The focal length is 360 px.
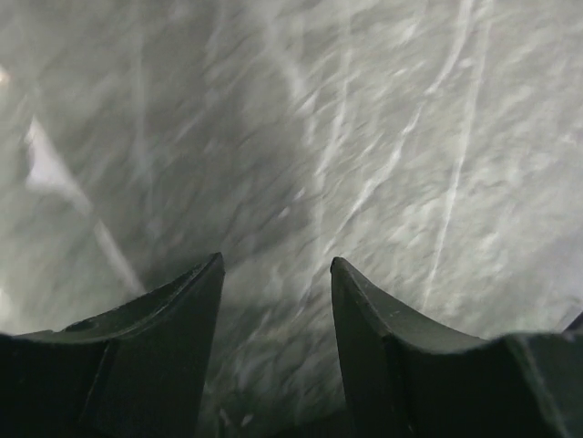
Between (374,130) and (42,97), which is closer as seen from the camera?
(42,97)

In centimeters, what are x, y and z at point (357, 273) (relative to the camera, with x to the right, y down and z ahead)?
(2.3, 1.8, 12.2)

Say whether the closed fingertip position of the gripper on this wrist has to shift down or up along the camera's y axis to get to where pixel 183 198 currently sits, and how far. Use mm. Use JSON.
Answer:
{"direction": "up", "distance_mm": 26}

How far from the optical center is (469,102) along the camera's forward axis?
20.6 cm

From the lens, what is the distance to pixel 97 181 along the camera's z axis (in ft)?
0.386

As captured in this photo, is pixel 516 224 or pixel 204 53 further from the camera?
pixel 516 224

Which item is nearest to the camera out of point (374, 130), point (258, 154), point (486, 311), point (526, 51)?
point (258, 154)

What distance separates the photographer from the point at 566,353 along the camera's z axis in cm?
3.2

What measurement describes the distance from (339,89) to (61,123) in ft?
0.350

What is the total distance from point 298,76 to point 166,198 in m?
0.071

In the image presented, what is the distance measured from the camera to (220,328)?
0.166 m

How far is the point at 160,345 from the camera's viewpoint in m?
0.081

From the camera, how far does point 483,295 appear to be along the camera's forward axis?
30.4cm

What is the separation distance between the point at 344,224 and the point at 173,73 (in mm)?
108

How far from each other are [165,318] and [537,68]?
10.69 inches

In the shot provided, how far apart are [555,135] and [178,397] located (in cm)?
31.7

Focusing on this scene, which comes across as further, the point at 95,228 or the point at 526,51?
the point at 526,51

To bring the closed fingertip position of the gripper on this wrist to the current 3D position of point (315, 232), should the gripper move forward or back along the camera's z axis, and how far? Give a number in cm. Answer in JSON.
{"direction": "forward", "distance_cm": 2.7}

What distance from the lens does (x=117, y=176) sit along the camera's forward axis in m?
0.121

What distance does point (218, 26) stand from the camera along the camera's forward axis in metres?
0.121

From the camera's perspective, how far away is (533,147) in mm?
263

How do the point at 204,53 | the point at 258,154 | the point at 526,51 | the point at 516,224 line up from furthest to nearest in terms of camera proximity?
the point at 516,224 → the point at 526,51 → the point at 258,154 → the point at 204,53

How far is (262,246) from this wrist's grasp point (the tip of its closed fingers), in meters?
0.016

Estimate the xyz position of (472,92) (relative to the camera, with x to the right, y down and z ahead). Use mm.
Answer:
(105, -74, 204)

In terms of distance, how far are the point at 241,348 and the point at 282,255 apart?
2.03 inches

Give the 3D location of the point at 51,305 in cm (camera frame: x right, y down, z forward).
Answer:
(-8.3, 2.9, 12.3)

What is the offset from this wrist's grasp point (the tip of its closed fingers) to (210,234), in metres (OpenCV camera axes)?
(-0.027, -0.012, -0.003)
